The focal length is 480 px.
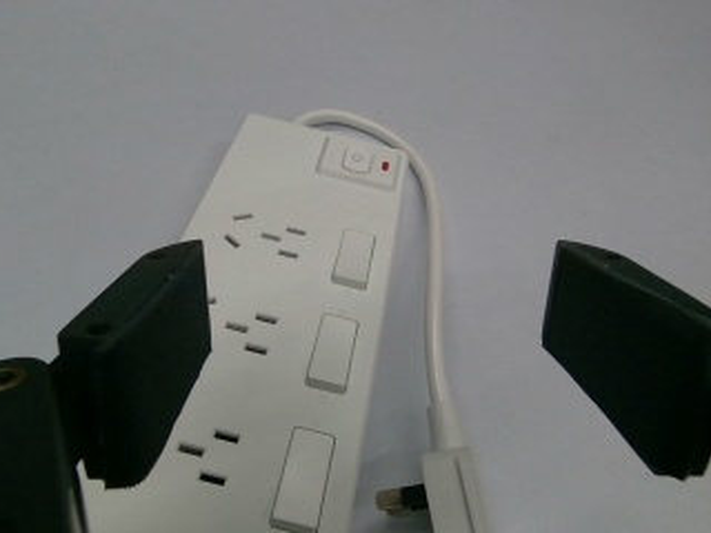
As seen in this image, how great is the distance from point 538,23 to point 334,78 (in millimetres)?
207

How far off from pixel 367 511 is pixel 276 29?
1.025 ft

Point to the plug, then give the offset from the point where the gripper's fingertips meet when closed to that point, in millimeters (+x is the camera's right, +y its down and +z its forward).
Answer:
[447, 494], offset (20, 67, 34)

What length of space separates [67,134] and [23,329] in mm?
117

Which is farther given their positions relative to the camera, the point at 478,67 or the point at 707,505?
the point at 478,67

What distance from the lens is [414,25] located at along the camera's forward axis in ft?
1.22

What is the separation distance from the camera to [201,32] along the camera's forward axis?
1.063 ft

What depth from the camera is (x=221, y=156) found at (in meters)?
0.26

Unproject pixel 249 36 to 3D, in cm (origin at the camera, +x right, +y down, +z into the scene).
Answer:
(-7.3, -15.8, 33.0)

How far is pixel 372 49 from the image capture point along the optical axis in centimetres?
34.3

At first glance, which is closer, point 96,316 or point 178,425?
point 96,316

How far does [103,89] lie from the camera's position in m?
0.28

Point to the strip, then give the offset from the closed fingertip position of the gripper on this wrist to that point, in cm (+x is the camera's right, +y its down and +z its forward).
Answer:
[287, 334], offset (-3.3, 2.3, 6.4)

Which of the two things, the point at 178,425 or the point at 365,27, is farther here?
the point at 365,27

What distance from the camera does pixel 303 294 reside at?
18.6 centimetres

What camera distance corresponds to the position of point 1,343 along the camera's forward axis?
0.18 m

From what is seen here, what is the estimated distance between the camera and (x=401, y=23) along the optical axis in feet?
1.22

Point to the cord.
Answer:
[438, 289]

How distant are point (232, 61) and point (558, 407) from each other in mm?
276

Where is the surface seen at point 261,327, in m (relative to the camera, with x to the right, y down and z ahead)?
(-0.034, 0.022, 0.175)
